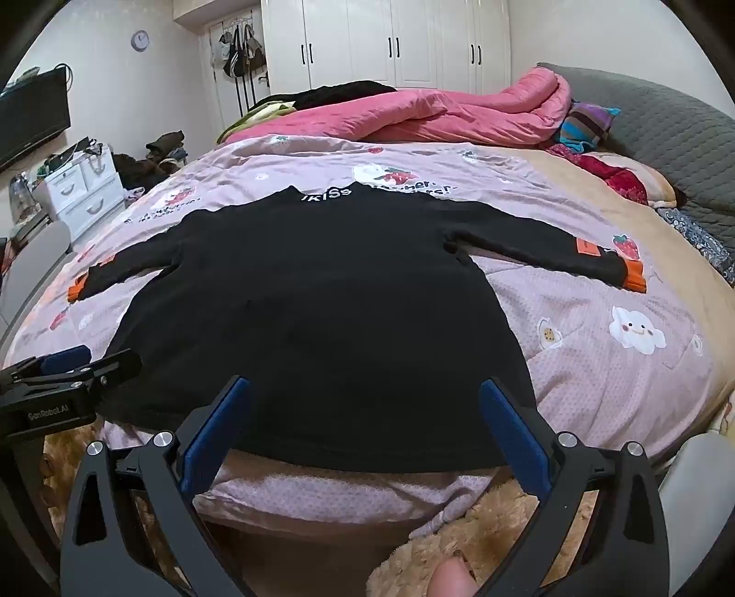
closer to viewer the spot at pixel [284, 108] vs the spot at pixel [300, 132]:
the spot at pixel [300, 132]
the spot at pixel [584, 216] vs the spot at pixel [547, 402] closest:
the spot at pixel [547, 402]
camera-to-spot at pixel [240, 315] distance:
9.8 in
